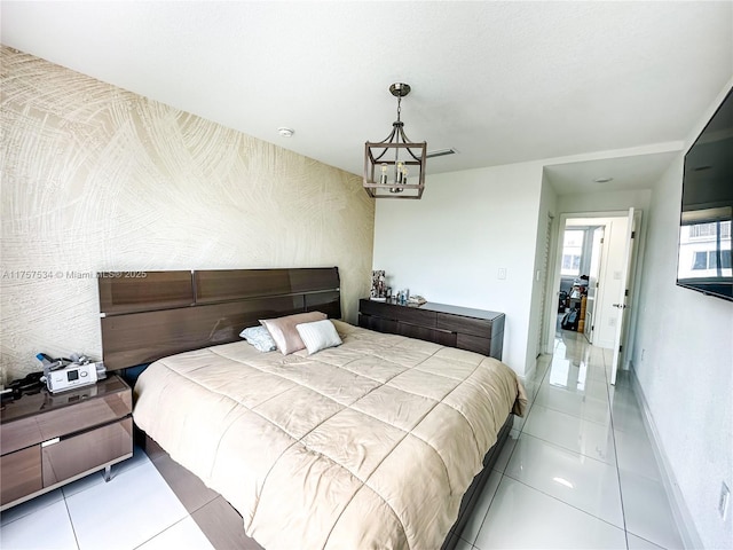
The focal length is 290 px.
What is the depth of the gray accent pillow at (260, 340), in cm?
251.2
